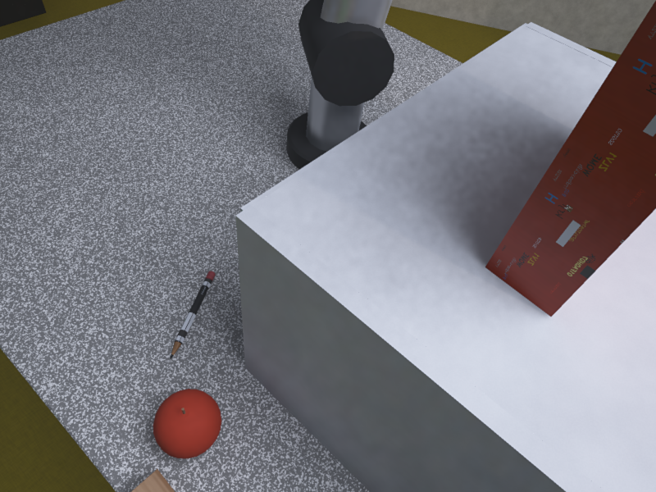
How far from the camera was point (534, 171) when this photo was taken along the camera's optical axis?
40.1 centimetres

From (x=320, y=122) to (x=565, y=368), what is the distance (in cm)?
50.3

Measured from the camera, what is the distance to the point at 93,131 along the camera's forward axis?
748mm

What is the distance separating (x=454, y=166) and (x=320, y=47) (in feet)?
0.91

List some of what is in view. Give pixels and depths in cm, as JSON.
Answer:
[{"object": "pencil", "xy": [193, 312], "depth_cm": 56.3}]

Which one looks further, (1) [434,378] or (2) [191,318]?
(2) [191,318]

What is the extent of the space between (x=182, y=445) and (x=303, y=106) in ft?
1.99

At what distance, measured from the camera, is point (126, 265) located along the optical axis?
0.60 meters

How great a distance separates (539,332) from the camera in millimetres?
303

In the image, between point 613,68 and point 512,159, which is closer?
point 613,68

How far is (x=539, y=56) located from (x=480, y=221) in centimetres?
27.8

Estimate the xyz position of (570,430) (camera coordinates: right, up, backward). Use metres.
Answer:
(0.136, -0.103, -0.266)

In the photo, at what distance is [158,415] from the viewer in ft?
1.47

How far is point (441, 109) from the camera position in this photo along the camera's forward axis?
1.449ft

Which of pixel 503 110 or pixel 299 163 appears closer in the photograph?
pixel 503 110

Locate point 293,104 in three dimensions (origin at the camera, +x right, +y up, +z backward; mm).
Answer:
(-61, 253, -849)

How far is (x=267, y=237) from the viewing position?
32.5 centimetres

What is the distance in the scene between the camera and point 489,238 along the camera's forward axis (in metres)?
0.35
